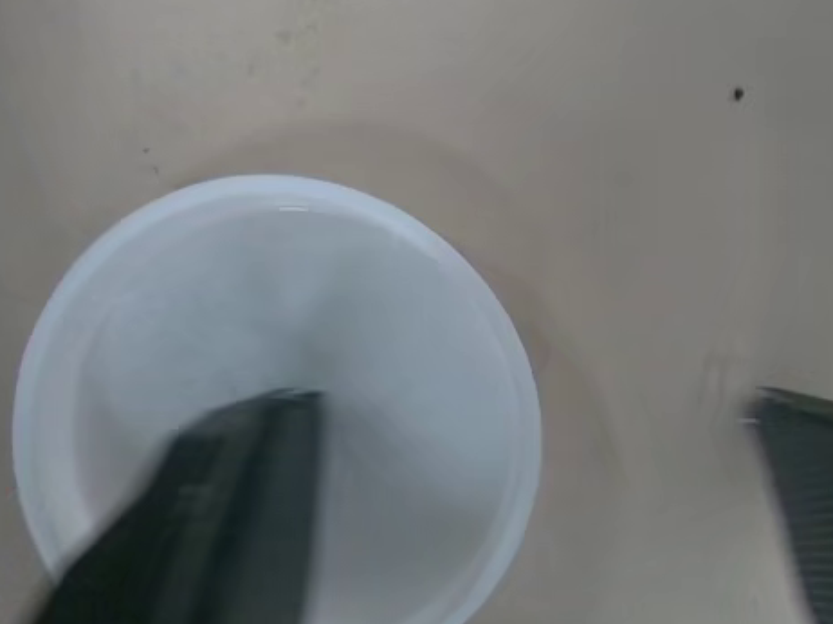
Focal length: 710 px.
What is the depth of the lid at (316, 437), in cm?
9.8
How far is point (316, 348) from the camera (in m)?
0.10
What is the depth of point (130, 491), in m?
0.10
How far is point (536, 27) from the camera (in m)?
0.10
